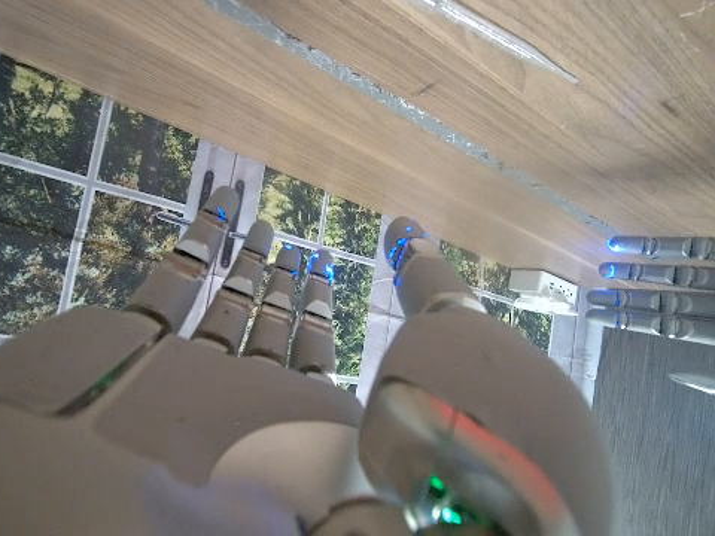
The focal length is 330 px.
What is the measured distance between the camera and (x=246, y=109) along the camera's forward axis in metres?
0.36

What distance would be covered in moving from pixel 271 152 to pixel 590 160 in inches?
14.12

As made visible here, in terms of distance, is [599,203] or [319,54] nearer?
[319,54]

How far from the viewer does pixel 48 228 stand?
37.2 cm

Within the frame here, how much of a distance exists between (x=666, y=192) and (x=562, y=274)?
42.1 cm

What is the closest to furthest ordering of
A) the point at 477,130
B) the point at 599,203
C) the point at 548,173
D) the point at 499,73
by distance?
1. the point at 499,73
2. the point at 477,130
3. the point at 548,173
4. the point at 599,203

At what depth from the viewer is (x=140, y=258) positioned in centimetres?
42.1

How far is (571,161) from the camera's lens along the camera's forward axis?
13.75 inches

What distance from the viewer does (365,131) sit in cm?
36.3

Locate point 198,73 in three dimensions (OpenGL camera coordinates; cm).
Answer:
(-15.7, 17.6, -31.5)

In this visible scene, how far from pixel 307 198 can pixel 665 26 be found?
0.42m

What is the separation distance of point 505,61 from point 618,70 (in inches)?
2.65

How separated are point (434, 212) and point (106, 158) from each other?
0.48m

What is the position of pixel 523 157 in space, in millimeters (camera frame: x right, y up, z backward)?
(161, 101, -356)

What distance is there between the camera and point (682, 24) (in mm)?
205

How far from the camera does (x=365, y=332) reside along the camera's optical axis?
597 mm

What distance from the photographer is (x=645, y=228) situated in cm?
46.2

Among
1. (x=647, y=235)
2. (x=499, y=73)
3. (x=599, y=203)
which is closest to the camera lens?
(x=499, y=73)

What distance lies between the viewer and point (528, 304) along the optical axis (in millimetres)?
832

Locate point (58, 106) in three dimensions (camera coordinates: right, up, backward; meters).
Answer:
(-0.373, 0.186, -0.378)

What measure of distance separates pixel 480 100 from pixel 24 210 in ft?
1.68

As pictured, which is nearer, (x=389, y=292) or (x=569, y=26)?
(x=569, y=26)

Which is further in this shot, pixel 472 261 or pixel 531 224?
pixel 472 261
